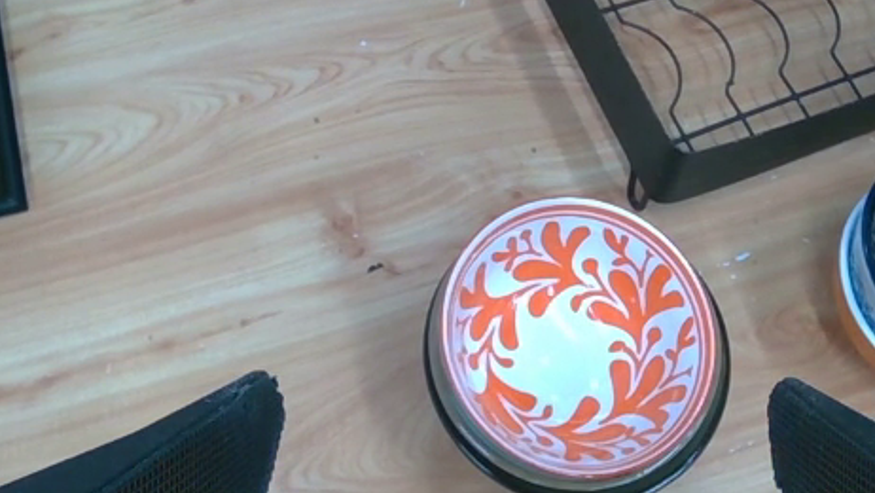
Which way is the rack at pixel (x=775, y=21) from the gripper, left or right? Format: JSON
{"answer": "right"}

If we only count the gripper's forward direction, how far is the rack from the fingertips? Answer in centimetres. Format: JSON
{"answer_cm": 35.0}

